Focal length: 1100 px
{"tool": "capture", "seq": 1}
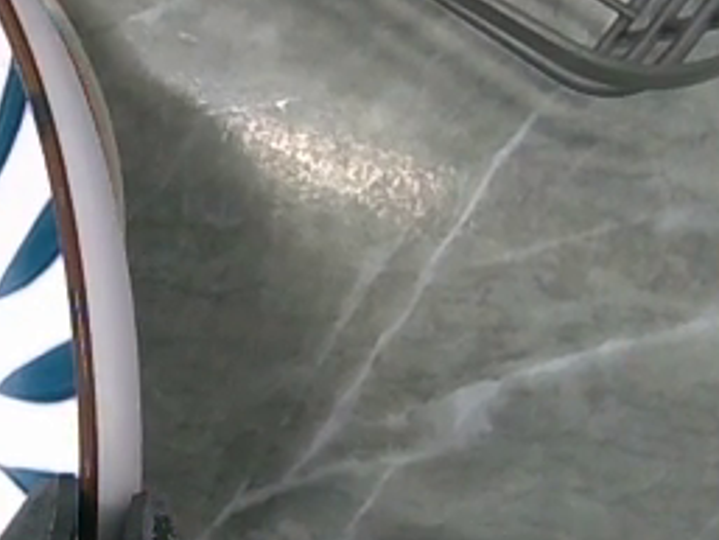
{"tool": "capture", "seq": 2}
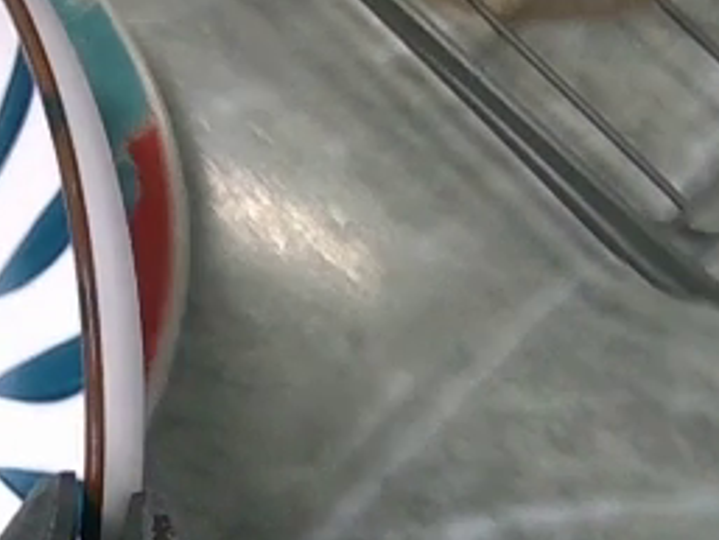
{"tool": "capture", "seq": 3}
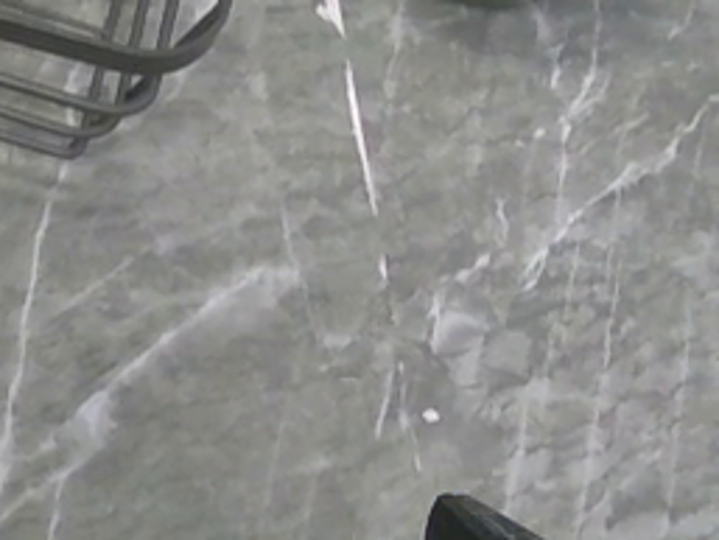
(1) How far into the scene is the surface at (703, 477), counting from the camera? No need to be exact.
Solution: 17 in
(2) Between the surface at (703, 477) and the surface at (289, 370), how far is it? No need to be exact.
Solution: 7 in
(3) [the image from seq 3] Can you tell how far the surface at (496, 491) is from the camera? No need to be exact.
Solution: 16 in
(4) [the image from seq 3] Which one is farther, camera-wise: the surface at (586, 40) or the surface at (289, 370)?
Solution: the surface at (586, 40)
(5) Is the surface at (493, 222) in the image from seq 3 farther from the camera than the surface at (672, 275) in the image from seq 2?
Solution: yes
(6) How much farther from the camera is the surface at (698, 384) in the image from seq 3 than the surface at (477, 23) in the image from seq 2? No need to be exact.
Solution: 6 in
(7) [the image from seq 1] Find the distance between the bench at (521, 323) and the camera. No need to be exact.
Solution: 11 in
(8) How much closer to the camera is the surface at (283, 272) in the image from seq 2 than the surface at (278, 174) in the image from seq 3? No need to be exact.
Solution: 4 in
